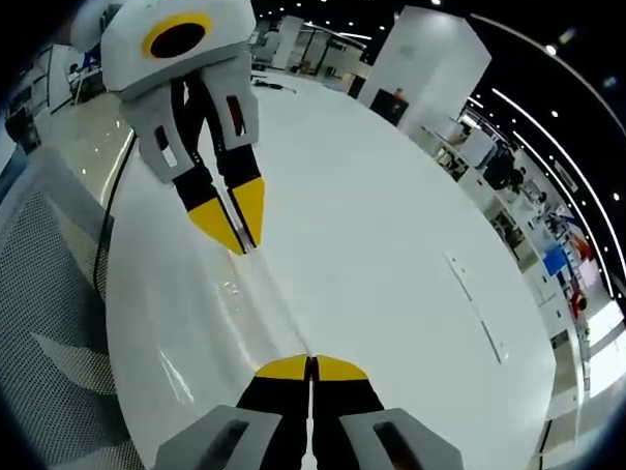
Is it the case that point (387,91) is closer to the camera than point (329,266)? (yes/no)
No

Not the pixel distance, the real one: how far is point (178,128) from point (243,257)? Answer in centimeters.
Point (178,128) and point (243,257) sit about 17.9 cm from each other.

Nearer to camera: point (178,128), or point (243,257)?
In the depth comparison of point (178,128) and point (243,257), the closer one is point (178,128).

